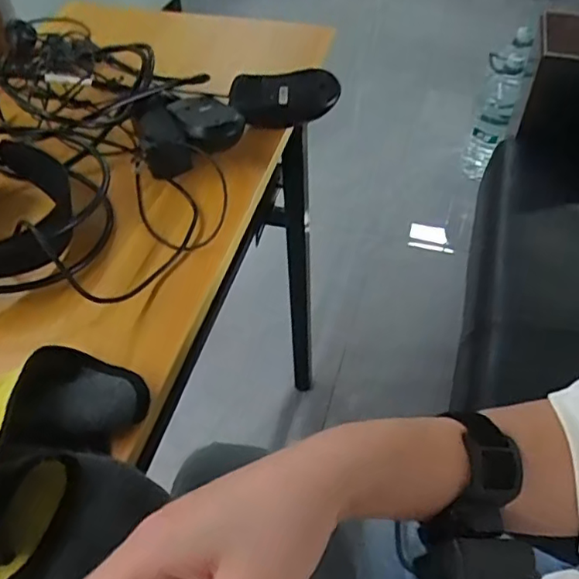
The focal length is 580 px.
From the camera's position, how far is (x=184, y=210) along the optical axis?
0.54m

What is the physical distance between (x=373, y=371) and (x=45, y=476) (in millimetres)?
982

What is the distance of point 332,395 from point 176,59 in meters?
0.70

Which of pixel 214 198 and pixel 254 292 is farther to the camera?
pixel 254 292

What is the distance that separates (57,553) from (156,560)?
0.10 m

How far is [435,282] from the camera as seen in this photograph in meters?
1.49

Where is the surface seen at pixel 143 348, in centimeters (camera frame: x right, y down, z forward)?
(-11.6, 4.7, 46.1)

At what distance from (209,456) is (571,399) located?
14.83 inches

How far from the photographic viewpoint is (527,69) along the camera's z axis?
61.10 inches

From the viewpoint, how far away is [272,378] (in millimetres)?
1225

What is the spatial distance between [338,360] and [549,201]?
52.8 centimetres

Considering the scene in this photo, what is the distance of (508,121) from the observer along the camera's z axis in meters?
1.70

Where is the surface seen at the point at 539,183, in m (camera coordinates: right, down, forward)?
(0.471, -0.199, 1.093)

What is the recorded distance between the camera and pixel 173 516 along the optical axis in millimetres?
258

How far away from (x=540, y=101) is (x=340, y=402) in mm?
699

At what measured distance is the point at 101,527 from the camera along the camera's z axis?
13.17 inches

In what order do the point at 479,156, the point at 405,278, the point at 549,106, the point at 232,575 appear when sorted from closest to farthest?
the point at 232,575 → the point at 549,106 → the point at 405,278 → the point at 479,156

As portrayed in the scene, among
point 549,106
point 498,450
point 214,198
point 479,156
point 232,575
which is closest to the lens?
point 232,575

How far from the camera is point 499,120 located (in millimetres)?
1725

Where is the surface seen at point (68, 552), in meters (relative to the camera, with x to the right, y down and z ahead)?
(-0.123, 0.147, 0.324)

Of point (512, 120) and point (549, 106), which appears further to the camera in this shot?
point (512, 120)

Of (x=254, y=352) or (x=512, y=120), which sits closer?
(x=254, y=352)

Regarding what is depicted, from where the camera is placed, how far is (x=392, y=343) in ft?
4.18
